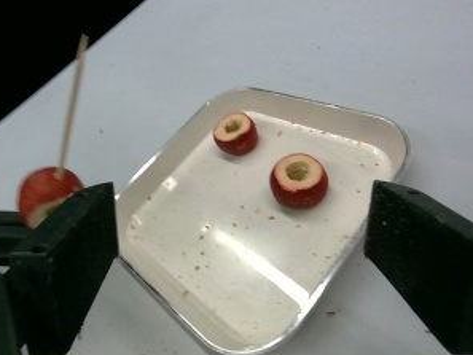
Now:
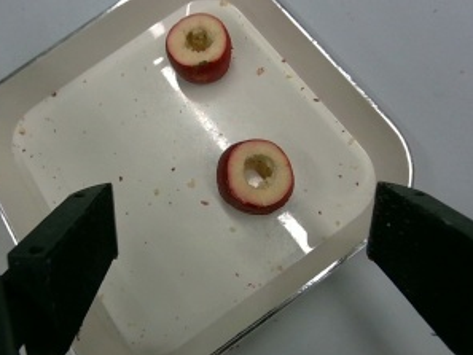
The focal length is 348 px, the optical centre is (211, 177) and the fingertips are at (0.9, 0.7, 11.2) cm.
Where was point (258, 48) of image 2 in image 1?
[273, 124]
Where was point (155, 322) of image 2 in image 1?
[263, 313]
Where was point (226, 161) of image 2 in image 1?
[273, 173]
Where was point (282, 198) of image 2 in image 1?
[321, 179]
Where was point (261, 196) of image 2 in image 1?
[305, 182]
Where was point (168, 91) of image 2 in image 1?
[223, 167]
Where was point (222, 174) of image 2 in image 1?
[273, 182]
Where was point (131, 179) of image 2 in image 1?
[214, 224]
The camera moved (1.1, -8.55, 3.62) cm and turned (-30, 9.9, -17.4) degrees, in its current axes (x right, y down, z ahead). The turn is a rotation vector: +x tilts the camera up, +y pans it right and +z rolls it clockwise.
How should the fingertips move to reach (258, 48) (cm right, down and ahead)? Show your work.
Same point in image 1: (273, 124)
Lens distortion: small
Without the rotation = (273, 124) rotated by (30, -9.9, 17.4) degrees = (267, -75)
Parallax in y = -75 - 48 = -123 px
Pixels from centre = -75 - 177 = -252 px
Depth = (focal length × move down - pixels from centre × move ahead) / parallax = (348 × (-8.55) - (-252) × 3.62) / (-123) = (-2975.4 - (-912.24)) / (-123) = -2063.16 / (-123) = 16.8 cm
Right of the camera = (x - centre x) × depth / focal length = (258 - 211) × 16.8 / 348 = 2.3 cm
Down from the camera = (y - centre y) × depth / focal length = (48 - 177) × 16.8 / 348 = -6.2 cm
From the fingertips = (right, down, depth) - fingertips = (2.3, -6.2, 16.8) - (0.9, 0.7, 11.2) = (1.4, -6.9, 5.6) cm
Between the fingers? no
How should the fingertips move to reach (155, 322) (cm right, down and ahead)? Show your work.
Same point in image 1: (263, 313)
Lens distortion: small
Without the rotation = (263, 313) rotated by (30, -9.9, 17.4) degrees = (188, 126)
Parallax in y = 126 - 322 = -196 px
Pixels from centre = 126 - 177 = -51 px
Depth = (focal length × move down - pixels from centre × move ahead) / parallax = (348 × (-8.55) - (-51) × 3.62) / (-196) = (-2975.4 - (-184.62)) / (-196) = -2790.78 / (-196) = 14.2 cm
Right of the camera = (x - centre x) × depth / focal length = (155 - 211) × 14.2 / 348 = -2.3 cm
Down from the camera = (y - centre y) × depth / focal length = (322 - 177) × 14.2 / 348 = 5.9 cm
From the fingertips = (right, down, depth) - fingertips = (-2.3, 5.9, 14.2) - (0.9, 0.7, 11.2) = (-3.2, 5.2, 3.0) cm
Between the fingers? no
